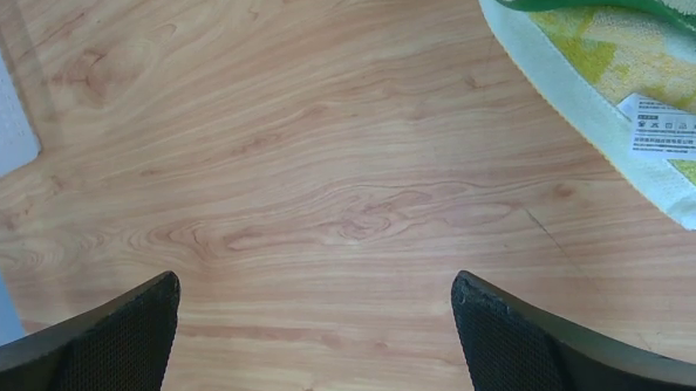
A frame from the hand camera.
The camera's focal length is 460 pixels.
Query: What lateral correction lines the TCP up with the towel near 609,5 (mm)? Answer in a sentence.
Result: The left-right offset of the towel near 609,5 with respect to the end effector is 135 mm right.
Query: whats the distance to the white label from the gripper fingers
Give it in mm. Answer in a sentence.
Result: From the end effector fingertips to the white label it is 188 mm.
Query: If the hand keeps moving straight where it points, how far until the fingertips are level with the towel near 609,5 (mm)? Answer in a sentence.
Result: Moving straight along its axis, the tool tip reaches the level of the towel near 609,5 after 127 mm.
